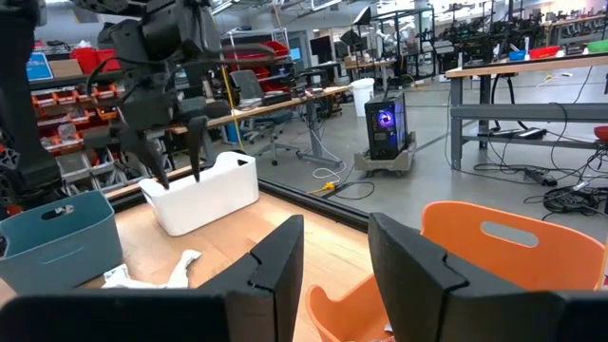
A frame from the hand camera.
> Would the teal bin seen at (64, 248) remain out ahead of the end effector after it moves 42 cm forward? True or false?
false
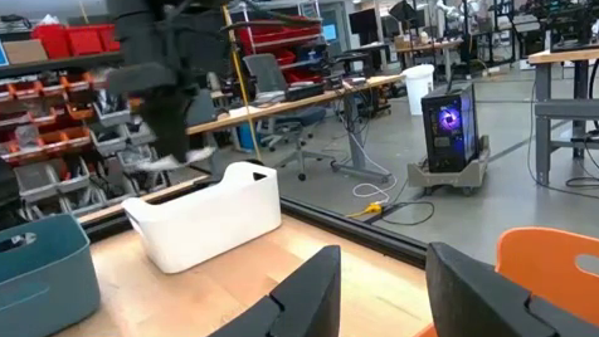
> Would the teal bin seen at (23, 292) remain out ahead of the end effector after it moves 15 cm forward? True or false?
true
